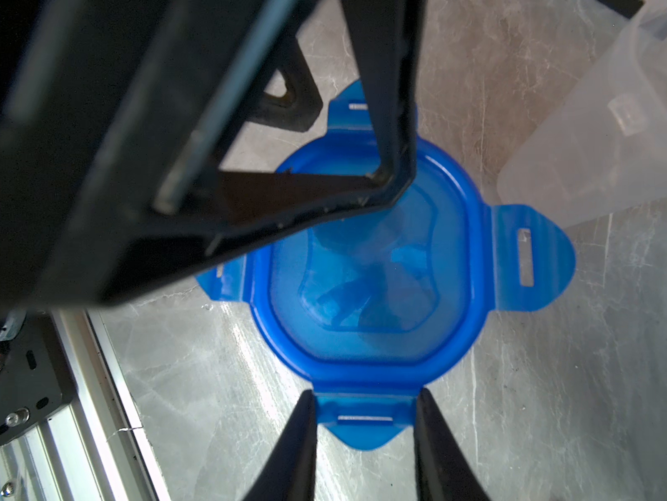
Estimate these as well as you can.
> pointing line of jaws within 1 inch of the blue lid at <369, 268>
Reply YES or NO.
NO
> Depth estimate for the blue lid at <369, 268>, please. Round it. Tell me briefly.
4 inches, roughly.
